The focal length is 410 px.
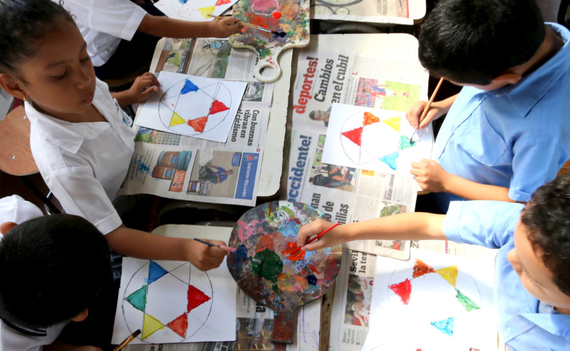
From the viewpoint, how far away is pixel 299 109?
3.85ft

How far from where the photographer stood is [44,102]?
927mm

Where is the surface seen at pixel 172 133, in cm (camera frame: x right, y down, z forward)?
(-30, -11, 115)

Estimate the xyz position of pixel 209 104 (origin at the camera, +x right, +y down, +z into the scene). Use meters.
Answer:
(-0.21, -0.19, 1.17)

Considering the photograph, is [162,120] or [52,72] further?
[162,120]

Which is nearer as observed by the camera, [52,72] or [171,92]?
[52,72]

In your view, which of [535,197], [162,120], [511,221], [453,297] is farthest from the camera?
[162,120]

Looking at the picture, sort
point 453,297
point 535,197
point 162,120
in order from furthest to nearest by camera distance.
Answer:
point 162,120 → point 453,297 → point 535,197

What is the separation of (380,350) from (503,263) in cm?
32

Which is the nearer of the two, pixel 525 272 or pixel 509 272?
pixel 525 272

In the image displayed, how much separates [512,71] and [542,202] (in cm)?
30

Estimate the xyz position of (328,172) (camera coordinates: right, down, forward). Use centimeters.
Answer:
(12, -1, 107)

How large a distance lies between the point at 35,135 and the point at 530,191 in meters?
1.06

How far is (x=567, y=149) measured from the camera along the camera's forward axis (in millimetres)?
792

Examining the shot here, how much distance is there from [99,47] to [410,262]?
117 cm

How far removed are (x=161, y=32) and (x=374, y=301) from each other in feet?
3.19

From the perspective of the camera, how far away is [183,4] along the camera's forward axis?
1.38 m

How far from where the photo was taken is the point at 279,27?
127 centimetres

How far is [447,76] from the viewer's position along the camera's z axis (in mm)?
789

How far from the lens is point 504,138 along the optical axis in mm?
851

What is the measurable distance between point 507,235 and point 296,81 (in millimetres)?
726

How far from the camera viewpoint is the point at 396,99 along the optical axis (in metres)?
1.14

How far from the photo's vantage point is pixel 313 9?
1333 mm
